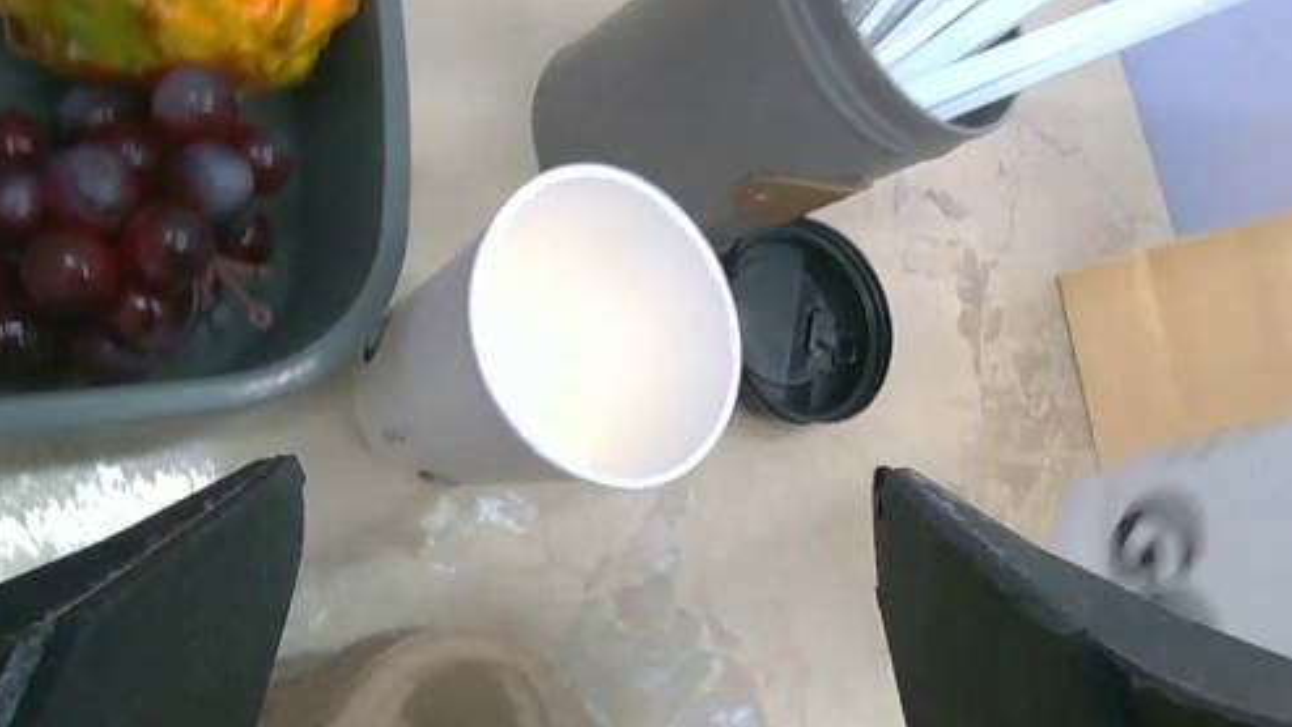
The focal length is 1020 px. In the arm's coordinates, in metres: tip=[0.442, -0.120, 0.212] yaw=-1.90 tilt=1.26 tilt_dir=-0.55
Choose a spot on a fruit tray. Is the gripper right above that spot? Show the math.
Fruit tray: pixel (341, 213)
Where the gripper would land: (220, 589)
Gap right in the image ~ 0.010 m
Gap up in the image ~ 0.109 m
Image right, in the arm's axes = (cos(yaw), sin(yaw)) = (cos(-1.90), sin(-1.90)) = (-0.323, -0.946)
Image up, in the arm's axes = (-sin(yaw), cos(yaw)) = (0.946, -0.323)
Move = gap right * image right + gap up * image up = 0.010 * (-0.323, -0.946) + 0.109 * (0.946, -0.323) = (0.100, -0.045) m
Goal = tip + move = (0.442, -0.120) + (0.100, -0.045) = (0.542, -0.165) m
Length of the move = sqrt(0.100**2 + (-0.045)**2) = 0.110 m
Lined up (within 0.02 m)? 0.110 >= 0.02, so no
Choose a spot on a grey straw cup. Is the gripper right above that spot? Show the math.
Grey straw cup: pixel (731, 87)
Where the gripper would land: (220, 589)
Gap right in the image ~ 0.112 m
Gap up in the image ~ 0.157 m
Image right, in the arm's axes = (cos(yaw), sin(yaw)) = (cos(-1.90), sin(-1.90)) = (-0.323, -0.946)
Image up, in the arm's axes = (-sin(yaw), cos(yaw)) = (0.946, -0.323)
Move = gap right * image right + gap up * image up = 0.112 * (-0.323, -0.946) + 0.157 * (0.946, -0.323) = (0.112, -0.157) m
Goal = tip + move = (0.442, -0.120) + (0.112, -0.157) = (0.554, -0.277) m
Length of the move = sqrt(0.112**2 + (-0.157)**2) = 0.193 m
Lined up (within 0.02 m)? 0.193 >= 0.02, so no
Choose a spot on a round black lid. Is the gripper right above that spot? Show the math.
Round black lid: pixel (817, 330)
Where the gripper would land: (220, 589)
Gap right in the image ~ 0.238 m
Gap up in the image ~ 0.124 m
Image right, in the arm's axes = (cos(yaw), sin(yaw)) = (cos(-1.90), sin(-1.90)) = (-0.323, -0.946)
Image up, in the arm's axes = (-sin(yaw), cos(yaw)) = (0.946, -0.323)
Move = gap right * image right + gap up * image up = 0.238 * (-0.323, -0.946) + 0.124 * (0.946, -0.323) = (0.040, -0.265) m
Goal = tip + move = (0.442, -0.120) + (0.040, -0.265) = (0.482, -0.385) m
Length of the move = sqrt(0.040**2 + (-0.265)**2) = 0.268 m
Lined up (within 0.02 m)? 0.268 >= 0.02, so no
